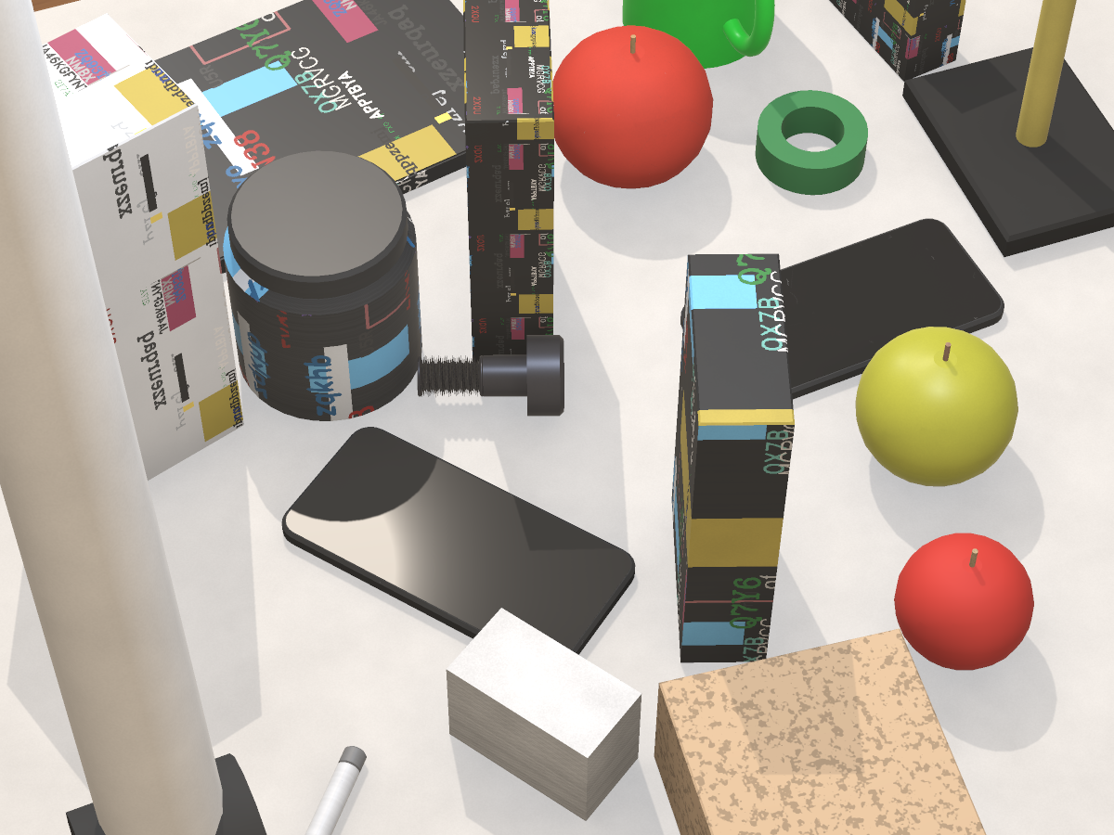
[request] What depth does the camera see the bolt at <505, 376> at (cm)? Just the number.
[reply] 120.7
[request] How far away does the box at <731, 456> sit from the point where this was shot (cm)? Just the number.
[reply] 102.4
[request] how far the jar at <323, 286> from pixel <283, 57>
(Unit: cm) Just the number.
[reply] 25.3
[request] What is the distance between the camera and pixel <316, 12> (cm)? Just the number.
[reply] 138.2
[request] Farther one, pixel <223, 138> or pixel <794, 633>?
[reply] pixel <223, 138>
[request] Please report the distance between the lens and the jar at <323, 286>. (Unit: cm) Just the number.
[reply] 114.7
